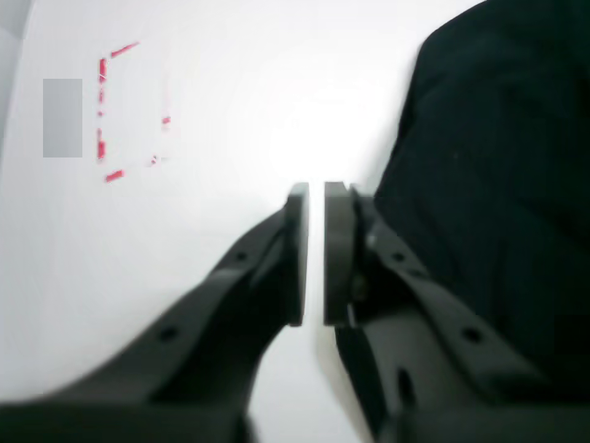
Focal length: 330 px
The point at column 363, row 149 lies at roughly 21.4 cm from the camera.
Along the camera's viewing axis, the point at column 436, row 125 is 19.7 cm out.
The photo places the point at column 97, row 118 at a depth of 35.4 cm.
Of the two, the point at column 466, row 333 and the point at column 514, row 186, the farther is the point at column 514, row 186.
